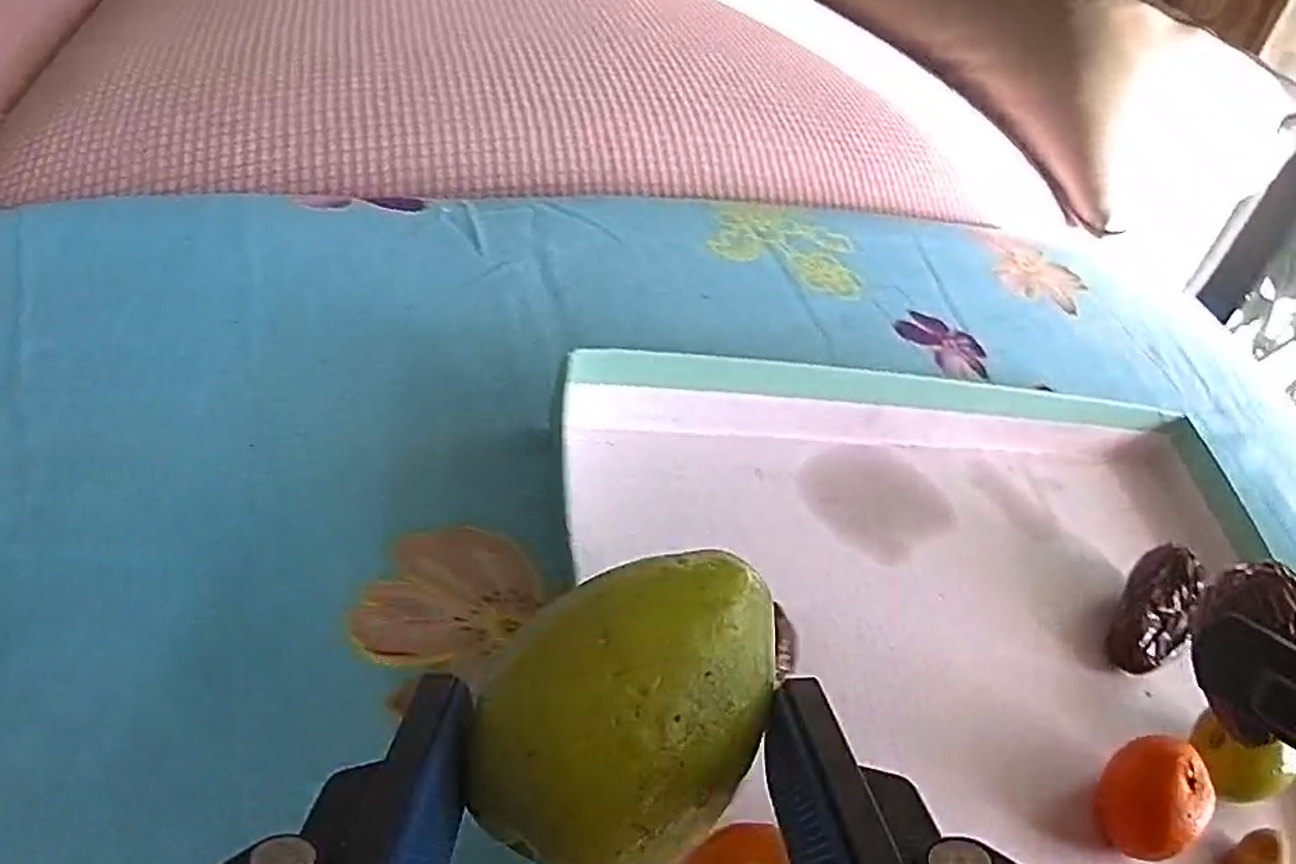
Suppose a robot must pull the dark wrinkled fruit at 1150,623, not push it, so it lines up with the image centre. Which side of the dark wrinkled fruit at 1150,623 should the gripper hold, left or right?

left

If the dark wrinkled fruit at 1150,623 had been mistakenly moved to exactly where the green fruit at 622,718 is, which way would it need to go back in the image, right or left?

right

